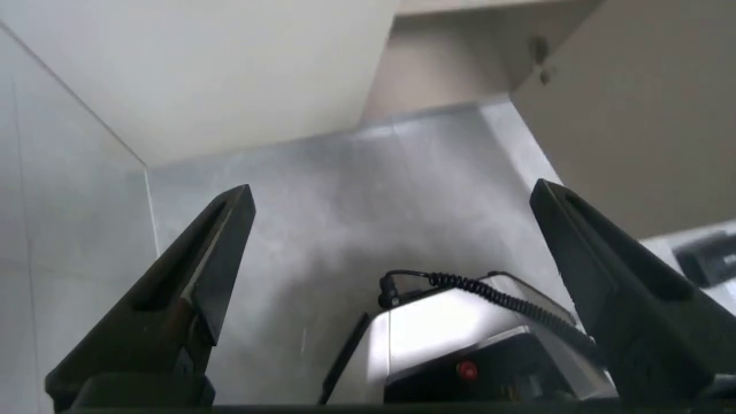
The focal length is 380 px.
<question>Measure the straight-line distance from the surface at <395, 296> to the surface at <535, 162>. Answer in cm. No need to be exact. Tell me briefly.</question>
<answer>~62 cm</answer>
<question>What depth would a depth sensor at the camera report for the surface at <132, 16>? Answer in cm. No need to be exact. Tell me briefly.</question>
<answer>38 cm, roughly.</answer>
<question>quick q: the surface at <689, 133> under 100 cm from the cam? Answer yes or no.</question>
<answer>yes</answer>
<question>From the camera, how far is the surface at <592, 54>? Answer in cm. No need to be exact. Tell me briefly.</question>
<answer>Looks like 65 cm.</answer>
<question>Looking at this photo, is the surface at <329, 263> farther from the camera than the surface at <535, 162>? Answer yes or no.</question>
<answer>no</answer>
